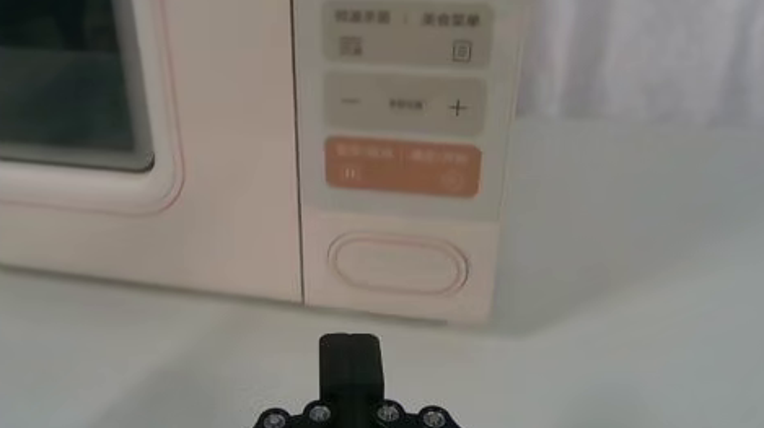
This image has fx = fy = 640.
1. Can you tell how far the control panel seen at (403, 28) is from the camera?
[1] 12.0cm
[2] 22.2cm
2
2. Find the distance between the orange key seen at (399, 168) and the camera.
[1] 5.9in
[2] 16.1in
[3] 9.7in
3
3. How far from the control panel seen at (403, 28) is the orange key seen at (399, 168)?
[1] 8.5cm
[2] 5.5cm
2
